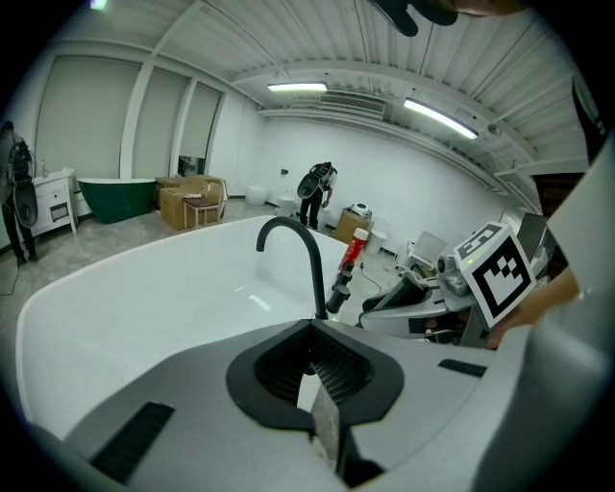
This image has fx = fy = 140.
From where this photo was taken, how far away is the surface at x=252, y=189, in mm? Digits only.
3477
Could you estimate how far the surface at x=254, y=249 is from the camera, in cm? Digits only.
104.1
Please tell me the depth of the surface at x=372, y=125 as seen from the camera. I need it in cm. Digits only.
228.3
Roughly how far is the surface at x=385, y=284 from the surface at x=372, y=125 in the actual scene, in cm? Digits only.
304.4
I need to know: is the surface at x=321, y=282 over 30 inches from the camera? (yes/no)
No
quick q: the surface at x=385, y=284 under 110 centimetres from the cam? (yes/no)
No
